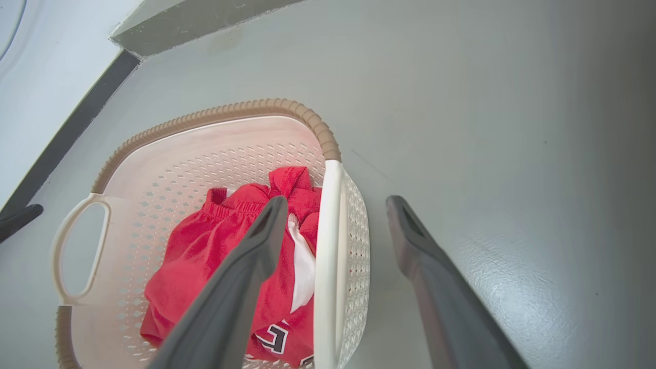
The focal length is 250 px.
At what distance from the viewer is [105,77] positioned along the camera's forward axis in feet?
2.342

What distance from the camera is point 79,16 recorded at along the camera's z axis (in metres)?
0.600

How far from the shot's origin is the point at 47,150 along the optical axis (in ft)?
2.364

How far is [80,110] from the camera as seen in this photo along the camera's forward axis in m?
0.721

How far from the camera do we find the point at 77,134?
0.748m

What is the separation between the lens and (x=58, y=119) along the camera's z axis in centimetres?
70.3

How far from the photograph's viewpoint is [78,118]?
0.728 meters
